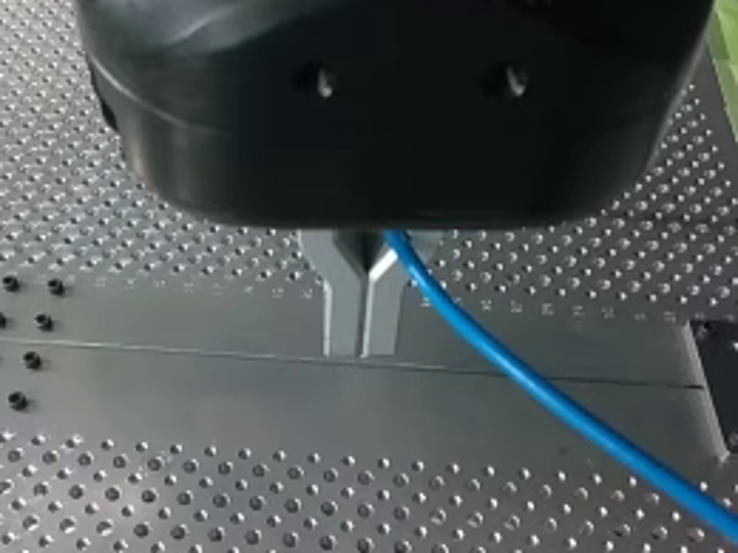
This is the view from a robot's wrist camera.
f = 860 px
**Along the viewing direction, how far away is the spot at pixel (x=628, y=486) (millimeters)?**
501mm

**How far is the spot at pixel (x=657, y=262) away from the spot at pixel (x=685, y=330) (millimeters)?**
60mm

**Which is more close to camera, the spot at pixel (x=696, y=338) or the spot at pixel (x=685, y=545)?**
The spot at pixel (x=685, y=545)

